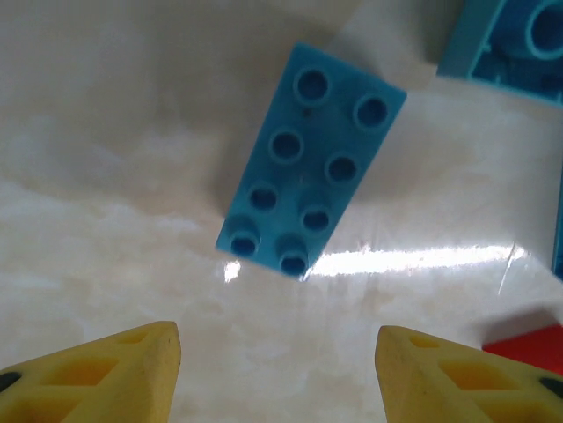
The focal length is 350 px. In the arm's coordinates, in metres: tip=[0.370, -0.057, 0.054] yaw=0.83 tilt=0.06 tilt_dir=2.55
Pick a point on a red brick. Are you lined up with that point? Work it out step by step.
Red brick: at (528, 339)
Spot straight below the gripper: (279, 261)
Error right in the picture ≈ 0.101 m
Error up in the picture ≈ -0.032 m
Picture right, in the arm's axes = (cos(yaw), sin(yaw)) = (cos(0.83), sin(0.83)) = (0.675, 0.738)
Picture up, in the arm's axes = (-sin(yaw), cos(yaw)) = (-0.738, 0.675)
Move = error right · picture right + error up · picture up = 0.101 · (0.675, 0.738) + (-0.032) · (-0.738, 0.675) = (0.092, 0.053) m
Goal = tip + move = (0.370, -0.057) + (0.092, 0.053) = (0.462, -0.004) m
Distance to move = √(0.092² + 0.053²) = 0.106 m
Lined up (within 0.02 m)? 0.106 ≥ 0.02, so no
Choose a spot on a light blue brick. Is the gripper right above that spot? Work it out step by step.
Light blue brick: at (310, 163)
Spot straight below the gripper: (279, 261)
Error right in the picture ≈ 0.008 m
Error up in the picture ≈ 0.044 m
Picture right, in the arm's axes = (cos(yaw), sin(yaw)) = (cos(0.83), sin(0.83)) = (0.675, 0.738)
Picture up, in the arm's axes = (-sin(yaw), cos(yaw)) = (-0.738, 0.675)
Move = error right · picture right + error up · picture up = 0.008 · (0.675, 0.738) + 0.044 · (-0.738, 0.675) = (-0.027, 0.036) m
Goal = tip + move = (0.370, -0.057) + (-0.027, 0.036) = (0.343, -0.021) m
Distance to move = √((-0.027)² + 0.036²) = 0.045 m
Lined up (within 0.02 m)? 0.045 ≥ 0.02, so no
